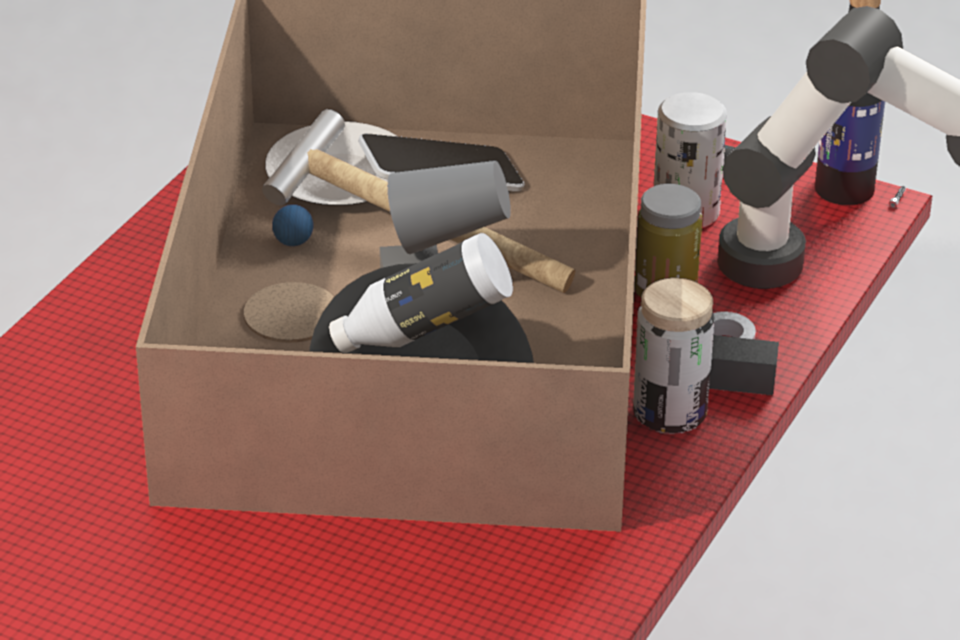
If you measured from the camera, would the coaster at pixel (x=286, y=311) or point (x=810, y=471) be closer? The coaster at pixel (x=286, y=311).
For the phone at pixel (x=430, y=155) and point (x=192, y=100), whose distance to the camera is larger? Point (x=192, y=100).
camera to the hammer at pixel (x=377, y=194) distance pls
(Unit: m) 2.55 m.
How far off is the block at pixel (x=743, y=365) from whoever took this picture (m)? 2.39 m.
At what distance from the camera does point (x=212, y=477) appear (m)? 2.25 m.
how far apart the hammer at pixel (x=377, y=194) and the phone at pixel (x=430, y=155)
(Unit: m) 0.11 m.
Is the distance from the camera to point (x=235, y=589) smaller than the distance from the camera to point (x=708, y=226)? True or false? True.
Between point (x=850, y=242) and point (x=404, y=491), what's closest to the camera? Point (x=404, y=491).
